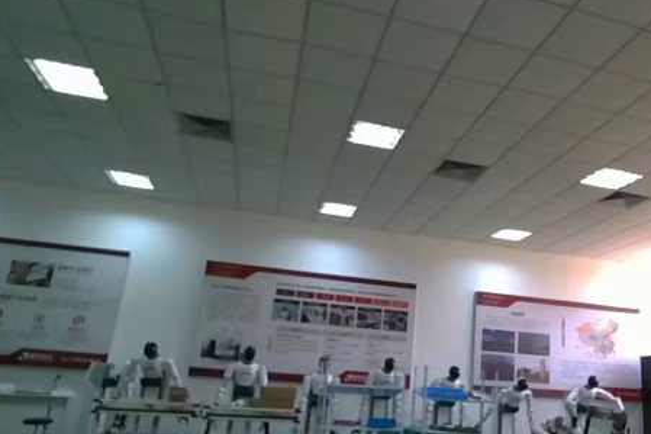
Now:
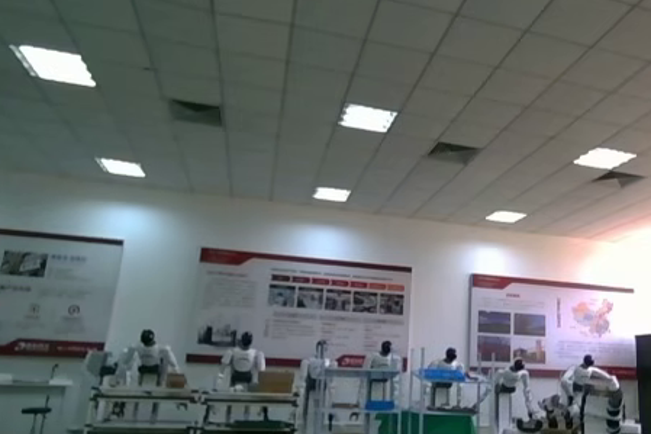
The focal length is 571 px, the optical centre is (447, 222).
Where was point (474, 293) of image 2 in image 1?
[479, 311]
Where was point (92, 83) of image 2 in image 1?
[104, 96]
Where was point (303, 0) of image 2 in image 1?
[314, 19]
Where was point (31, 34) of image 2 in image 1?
[46, 48]
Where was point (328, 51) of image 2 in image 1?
[337, 69]
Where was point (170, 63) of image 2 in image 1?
[181, 78]
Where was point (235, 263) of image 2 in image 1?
[240, 277]
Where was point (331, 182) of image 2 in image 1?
[337, 197]
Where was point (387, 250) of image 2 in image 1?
[392, 266]
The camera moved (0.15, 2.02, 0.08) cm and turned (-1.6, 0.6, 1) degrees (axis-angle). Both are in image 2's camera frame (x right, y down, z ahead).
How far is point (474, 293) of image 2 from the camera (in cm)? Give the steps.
In image 1: (479, 311)
Lens distortion: small
With the camera's turn undone = (479, 311) rotated by (1.6, -0.6, -1) degrees = (474, 294)
Disparity in y = 294 - 293 = 1 px, too small to triangulate
Depth ~ 924.5 cm
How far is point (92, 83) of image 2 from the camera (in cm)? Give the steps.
In image 1: (104, 96)
Lens distortion: small
With the camera's turn undone = (104, 96) rotated by (1.6, -0.6, -1) degrees = (91, 84)
Disparity in x = 91 - 92 = -1 px, too small to triangulate
Depth ~ 529.1 cm
